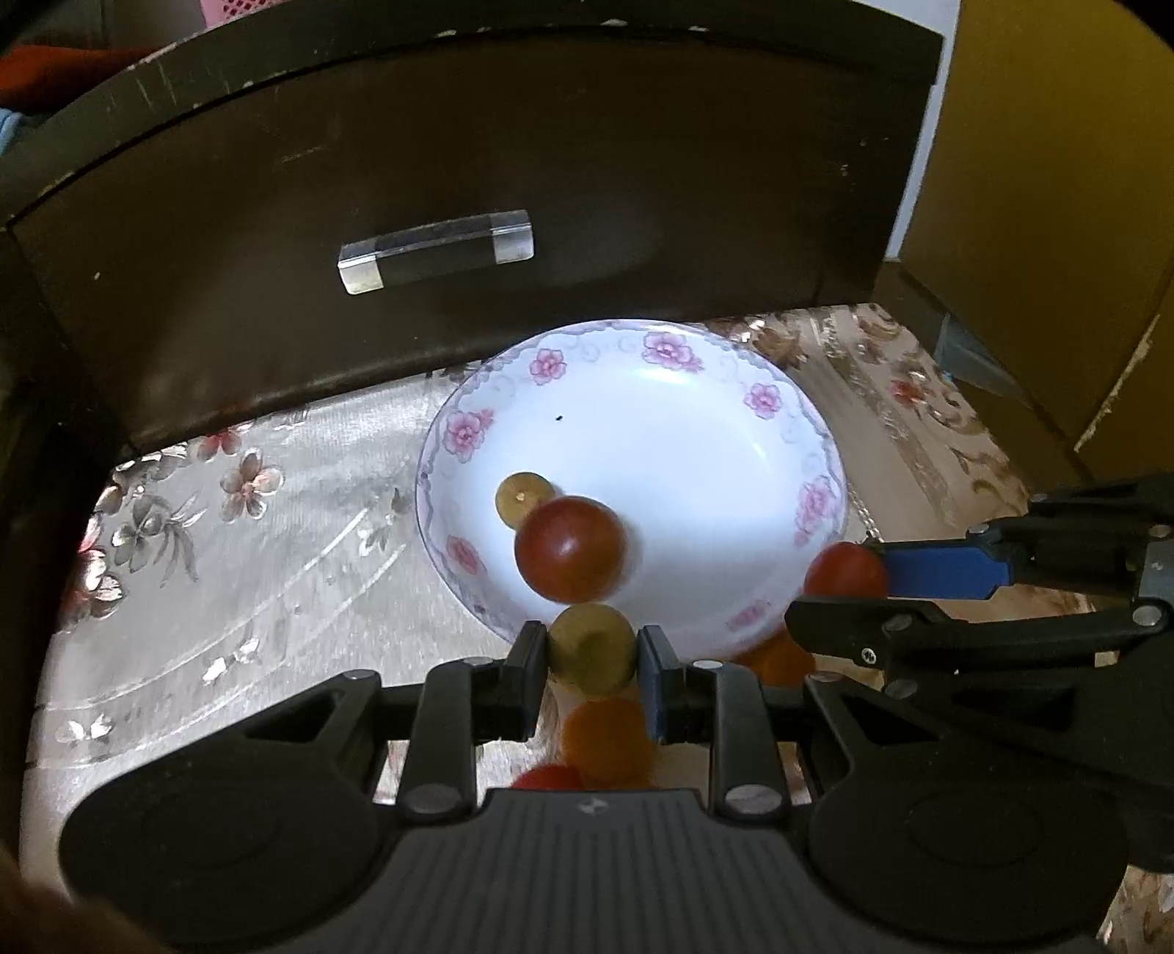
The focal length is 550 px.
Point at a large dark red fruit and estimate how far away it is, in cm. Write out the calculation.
Location: (569, 548)
Edges: (514, 550), (625, 550)
Span in the image = 625 − 514 = 111 px
True span ≈ 4.1 cm
Depth = focal length × true span ÷ span in the image = 550 × 4.1 ÷ 111 = 20.3 cm
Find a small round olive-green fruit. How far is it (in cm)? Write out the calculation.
Location: (593, 641)
Edges: (592, 603), (592, 697)
Span in the image = 697 − 603 = 94 px
True span ≈ 2.5 cm
Depth = focal length × true span ÷ span in the image = 550 × 2.5 ÷ 94 = 14.6 cm
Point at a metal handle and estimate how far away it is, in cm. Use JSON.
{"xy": [467, 243], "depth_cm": 21.9}
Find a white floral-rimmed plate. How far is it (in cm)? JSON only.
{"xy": [719, 468], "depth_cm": 25.3}
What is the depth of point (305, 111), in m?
0.159
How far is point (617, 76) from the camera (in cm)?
18.3
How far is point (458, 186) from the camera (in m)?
0.211
